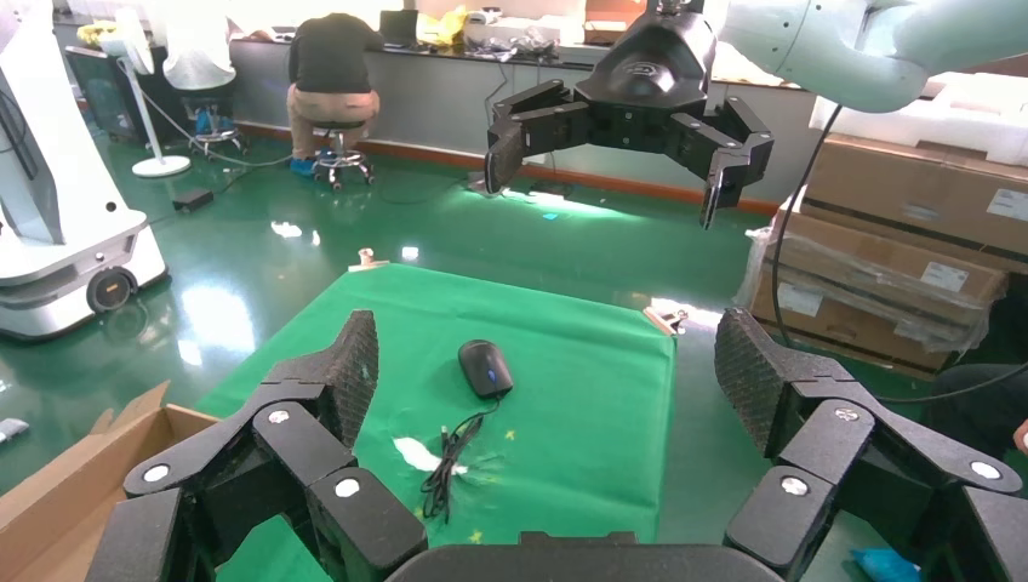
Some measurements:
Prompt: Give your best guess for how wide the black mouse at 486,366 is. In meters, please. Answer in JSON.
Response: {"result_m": 0.057}

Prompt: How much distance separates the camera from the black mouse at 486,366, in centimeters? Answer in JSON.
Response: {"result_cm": 70.1}

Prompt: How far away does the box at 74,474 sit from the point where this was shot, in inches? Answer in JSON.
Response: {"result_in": 20.5}

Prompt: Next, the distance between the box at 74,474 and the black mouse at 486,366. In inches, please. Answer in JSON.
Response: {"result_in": 17.6}

